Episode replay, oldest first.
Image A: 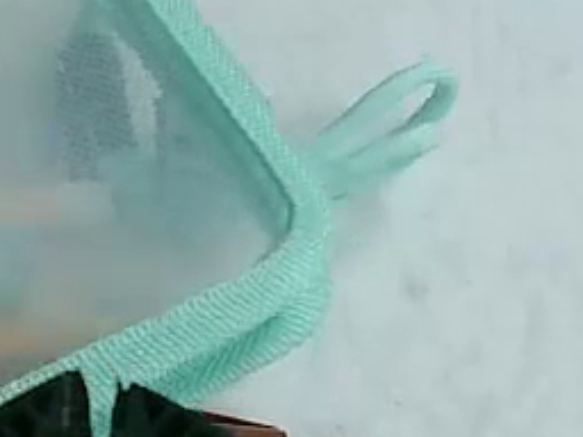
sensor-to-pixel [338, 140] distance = 0.262 meters
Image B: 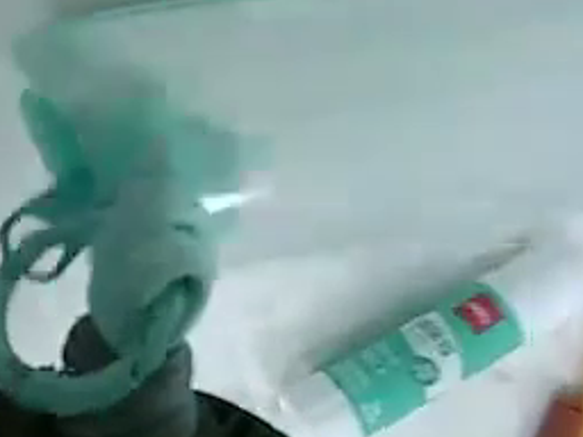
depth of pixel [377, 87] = 0.255 meters
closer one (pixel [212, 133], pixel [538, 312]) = pixel [212, 133]
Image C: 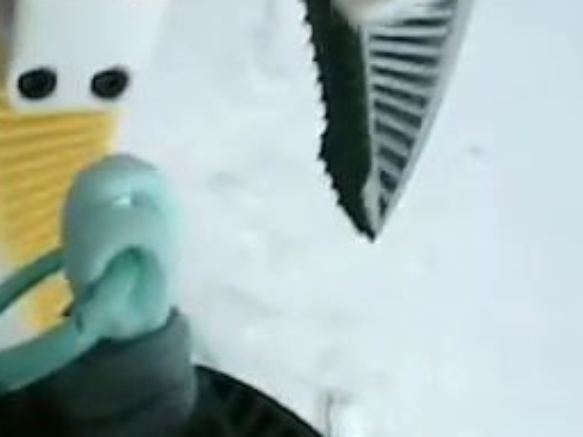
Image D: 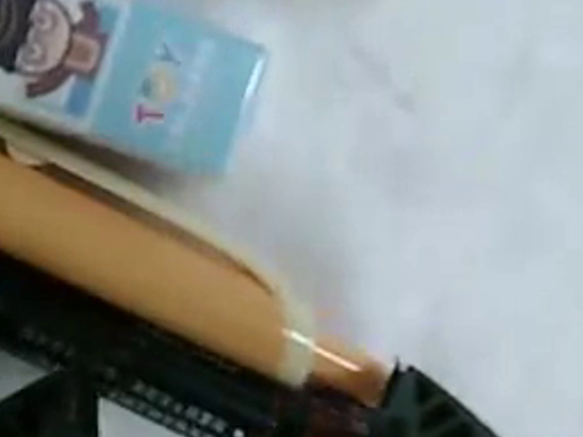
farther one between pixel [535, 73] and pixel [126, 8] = pixel [535, 73]
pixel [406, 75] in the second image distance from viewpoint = 0.257 meters
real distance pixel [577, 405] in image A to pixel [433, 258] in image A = 0.046 meters
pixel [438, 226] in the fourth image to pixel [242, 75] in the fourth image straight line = 0.037 meters
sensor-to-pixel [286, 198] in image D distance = 0.136 meters
